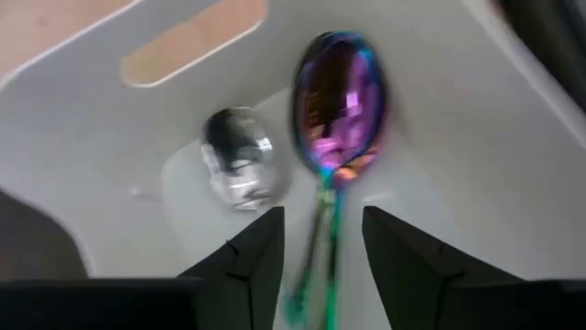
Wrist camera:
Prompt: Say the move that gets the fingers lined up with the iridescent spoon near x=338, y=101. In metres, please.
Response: Translate 0.008 m right and 0.037 m up.

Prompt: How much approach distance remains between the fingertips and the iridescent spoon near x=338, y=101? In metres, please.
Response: 0.032 m forward.

